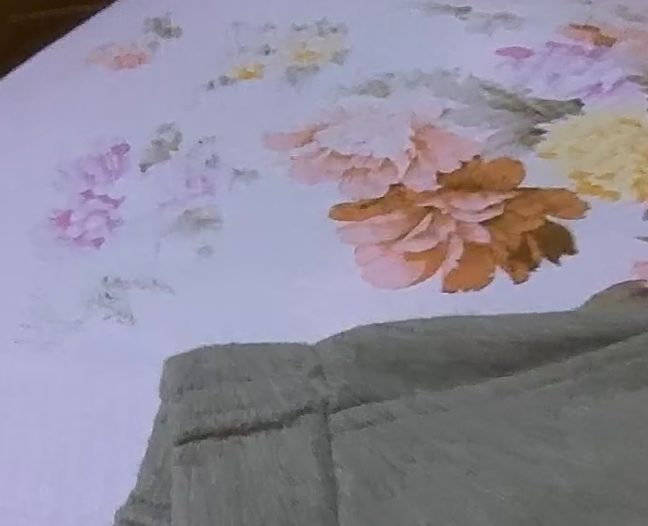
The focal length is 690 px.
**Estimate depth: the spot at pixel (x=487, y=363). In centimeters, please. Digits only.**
21.1

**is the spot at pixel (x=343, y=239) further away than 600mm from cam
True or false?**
false

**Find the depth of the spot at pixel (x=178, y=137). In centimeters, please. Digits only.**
36.8

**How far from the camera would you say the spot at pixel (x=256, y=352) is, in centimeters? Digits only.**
21.5

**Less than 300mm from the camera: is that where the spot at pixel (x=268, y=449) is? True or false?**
true

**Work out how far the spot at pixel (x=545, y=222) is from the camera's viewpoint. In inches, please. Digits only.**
11.5

